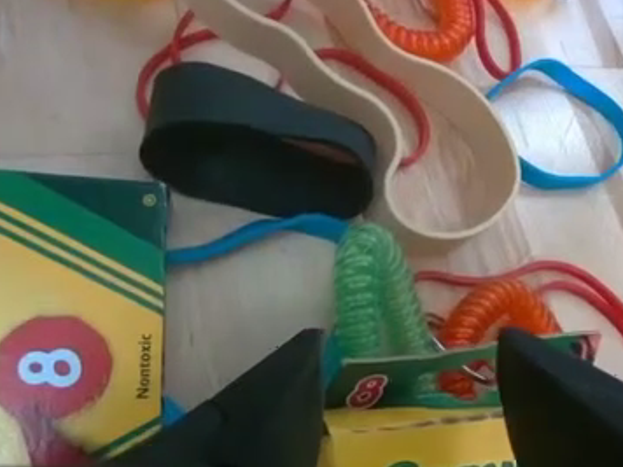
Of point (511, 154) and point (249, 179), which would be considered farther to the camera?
point (511, 154)

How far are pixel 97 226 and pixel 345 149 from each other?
53 millimetres

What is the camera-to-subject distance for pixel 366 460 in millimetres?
102

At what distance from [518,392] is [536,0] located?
176mm

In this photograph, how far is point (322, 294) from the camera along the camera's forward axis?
5.33 inches

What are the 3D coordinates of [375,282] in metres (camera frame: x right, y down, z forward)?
(0.014, 0.011, 0.121)

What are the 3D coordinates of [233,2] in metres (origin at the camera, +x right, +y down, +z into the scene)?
(-0.018, -0.053, 0.135)

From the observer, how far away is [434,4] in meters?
0.183

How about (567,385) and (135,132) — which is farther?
(135,132)

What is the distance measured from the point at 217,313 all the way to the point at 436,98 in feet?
0.295

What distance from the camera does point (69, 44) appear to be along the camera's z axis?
0.139 meters

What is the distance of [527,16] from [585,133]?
5.0 centimetres

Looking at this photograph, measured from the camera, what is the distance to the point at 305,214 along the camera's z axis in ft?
0.456

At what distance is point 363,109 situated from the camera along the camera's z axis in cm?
14.0

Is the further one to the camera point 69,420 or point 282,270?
point 282,270

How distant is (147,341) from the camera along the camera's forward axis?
10.4 centimetres

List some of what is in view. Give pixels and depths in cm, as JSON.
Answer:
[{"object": "crayon box", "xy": [450, 452], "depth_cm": 10.6}]

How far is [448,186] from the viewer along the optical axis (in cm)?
16.1
